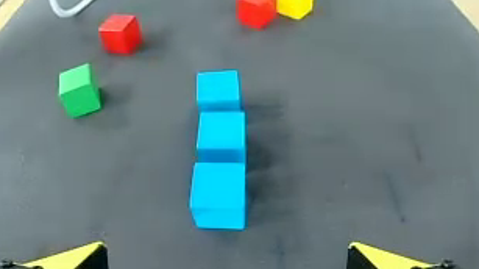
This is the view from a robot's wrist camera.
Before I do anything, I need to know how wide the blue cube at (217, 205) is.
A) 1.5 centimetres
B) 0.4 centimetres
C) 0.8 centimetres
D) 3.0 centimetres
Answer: D)
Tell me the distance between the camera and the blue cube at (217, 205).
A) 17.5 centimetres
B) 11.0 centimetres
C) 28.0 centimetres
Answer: A)
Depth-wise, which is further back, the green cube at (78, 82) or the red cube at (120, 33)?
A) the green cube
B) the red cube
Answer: B)
